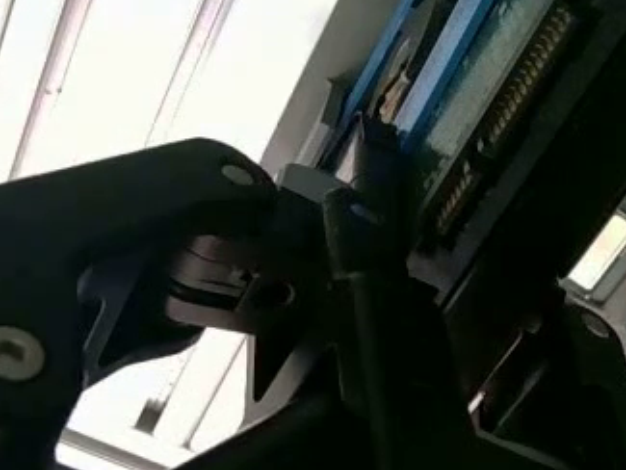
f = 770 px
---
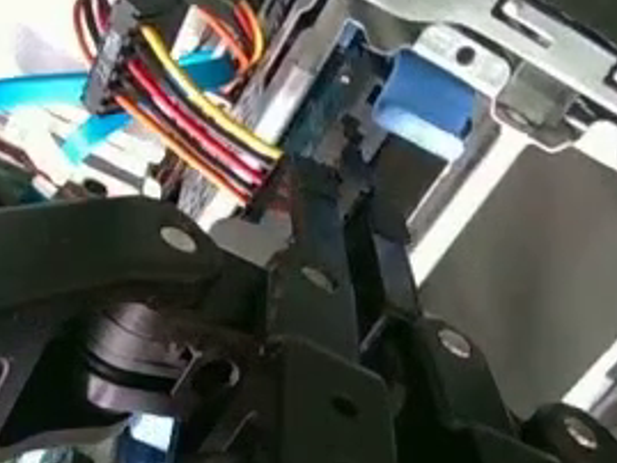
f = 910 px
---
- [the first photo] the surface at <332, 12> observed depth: 25 cm
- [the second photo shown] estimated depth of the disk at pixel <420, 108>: 16 cm
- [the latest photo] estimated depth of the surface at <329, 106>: 17 cm
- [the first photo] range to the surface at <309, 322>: 11 cm
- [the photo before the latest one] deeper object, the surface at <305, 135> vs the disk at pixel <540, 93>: The surface at <305, 135>
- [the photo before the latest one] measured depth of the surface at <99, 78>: 27 cm
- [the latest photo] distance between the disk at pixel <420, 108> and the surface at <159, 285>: 7 cm
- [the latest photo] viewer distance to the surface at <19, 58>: 32 cm
